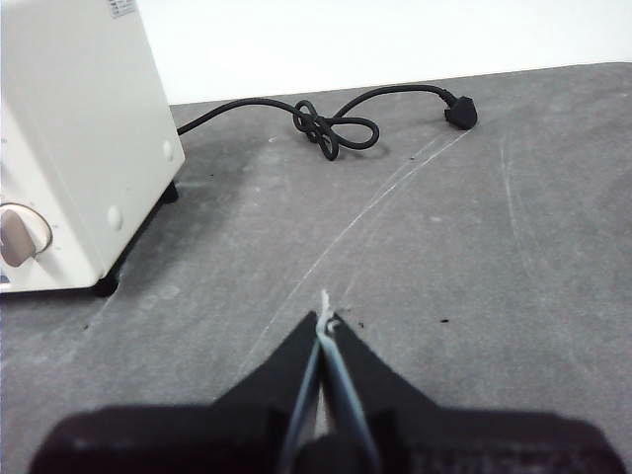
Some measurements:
### Quick one: pixel (322,170) or pixel (555,314), which is farther out from the camera?
Of pixel (555,314) and pixel (322,170), the one farther from the camera is pixel (322,170).

### Depth to pixel (495,178), please.
From where the picture was taken, pixel (495,178) is about 425 mm away.

### Could you estimate how far pixel (531,205) is from the camera?
The camera sees pixel (531,205) at a depth of 379 mm.

### How much distance separates the camera from pixel (497,95)?
Measured from the camera, pixel (497,95) is 612 mm away.

### Out of pixel (6,104) and pixel (306,83), which one is the farther away?
Of pixel (6,104) and pixel (306,83), the more distant from the viewpoint is pixel (306,83).

### I want to know how far pixel (555,314) is from pixel (306,83).
The 3D distance between pixel (555,314) and pixel (306,83) comes to 562 mm.

